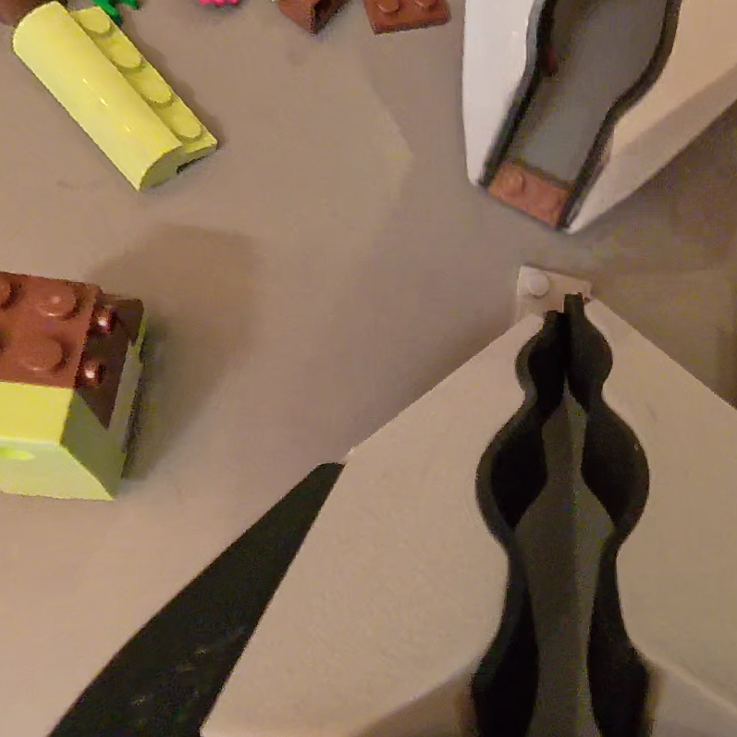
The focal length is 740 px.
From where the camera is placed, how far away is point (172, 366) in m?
0.152

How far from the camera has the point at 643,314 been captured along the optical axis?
0.516 feet

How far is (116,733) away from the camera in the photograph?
0.237 feet

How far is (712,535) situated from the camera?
7.7 cm

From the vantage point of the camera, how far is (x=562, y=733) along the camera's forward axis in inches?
5.49

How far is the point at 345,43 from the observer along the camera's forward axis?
166 mm

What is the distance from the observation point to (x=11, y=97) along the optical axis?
0.527ft

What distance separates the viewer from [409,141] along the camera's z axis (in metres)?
0.162
